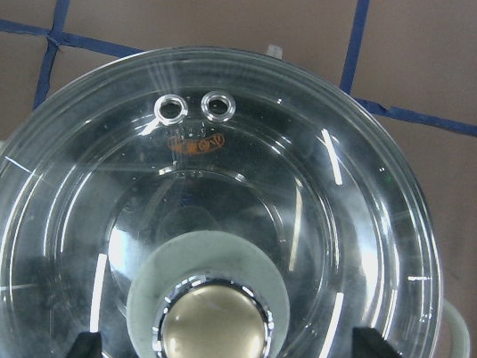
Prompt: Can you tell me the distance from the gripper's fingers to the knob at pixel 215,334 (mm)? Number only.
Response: 18

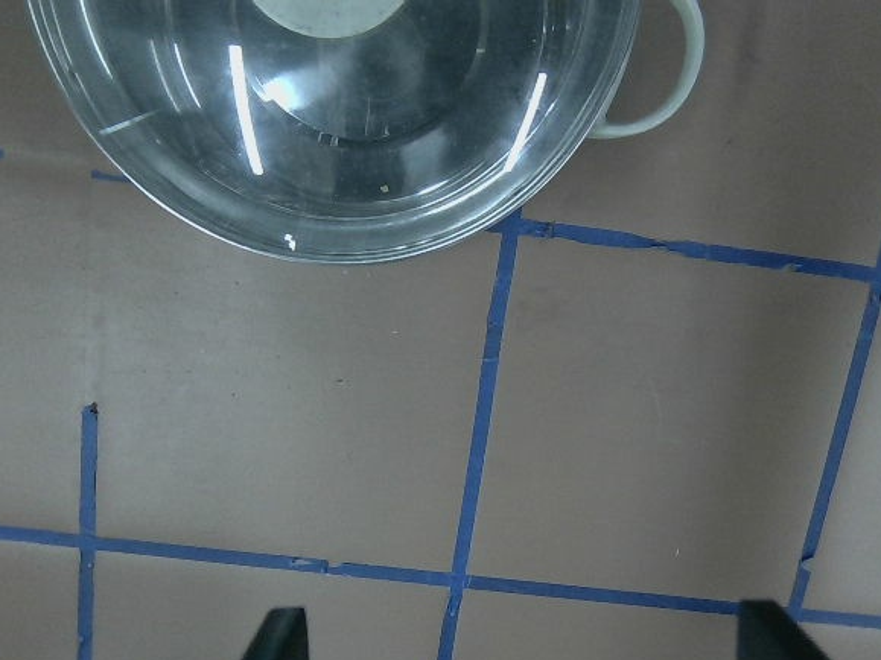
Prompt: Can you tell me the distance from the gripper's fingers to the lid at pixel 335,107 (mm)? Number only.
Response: 310

